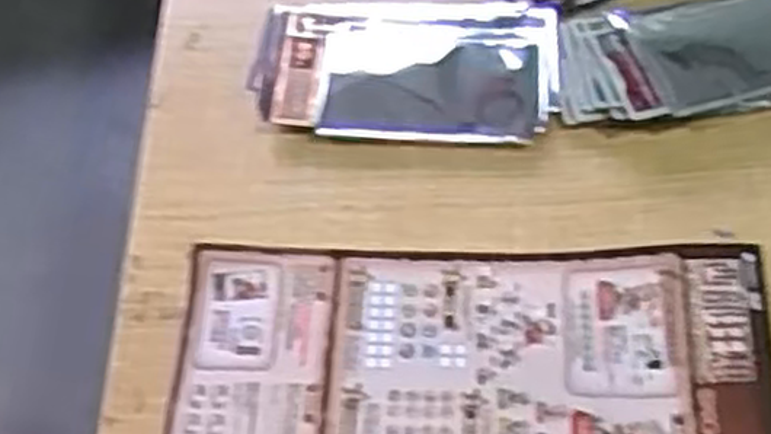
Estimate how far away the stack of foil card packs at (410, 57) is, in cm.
63.8
